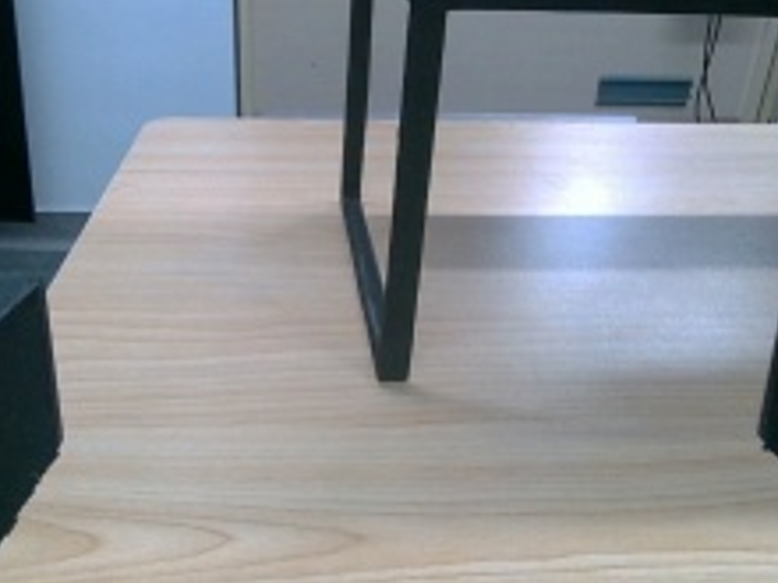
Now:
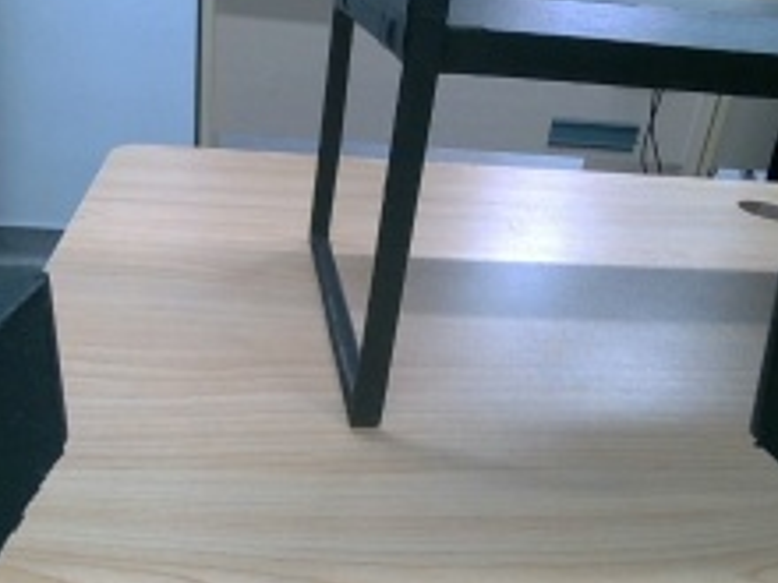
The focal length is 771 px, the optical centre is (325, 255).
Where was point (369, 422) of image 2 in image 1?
[396, 376]
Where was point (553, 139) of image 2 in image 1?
[601, 98]
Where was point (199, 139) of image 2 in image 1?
[241, 114]
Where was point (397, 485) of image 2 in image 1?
[425, 437]
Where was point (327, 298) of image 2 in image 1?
[357, 258]
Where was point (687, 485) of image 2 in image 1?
[731, 431]
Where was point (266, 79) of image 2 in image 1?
[305, 52]
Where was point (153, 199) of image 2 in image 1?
[186, 170]
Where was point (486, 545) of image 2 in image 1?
[515, 494]
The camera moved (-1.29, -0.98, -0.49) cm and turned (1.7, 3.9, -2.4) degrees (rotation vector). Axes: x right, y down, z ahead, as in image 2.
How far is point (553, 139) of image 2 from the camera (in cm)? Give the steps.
Match in image 1: (601, 98)
Lens distortion: small
Corrected for the turn = (601, 98) rotated by (-1.7, -3.9, 2.4) degrees = (547, 135)
Parallax in x = 547 - 553 = -6 px, too small to triangulate
Estimated depth ≈ 181.2 cm
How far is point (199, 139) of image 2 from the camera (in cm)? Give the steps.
Match in image 1: (241, 114)
Lens distortion: small
Corrected for the turn = (241, 114) rotated by (-1.7, -3.9, 2.4) degrees = (194, 132)
Parallax in y = 132 - 139 = -7 px, too small to triangulate
Estimated depth ≈ 175.8 cm
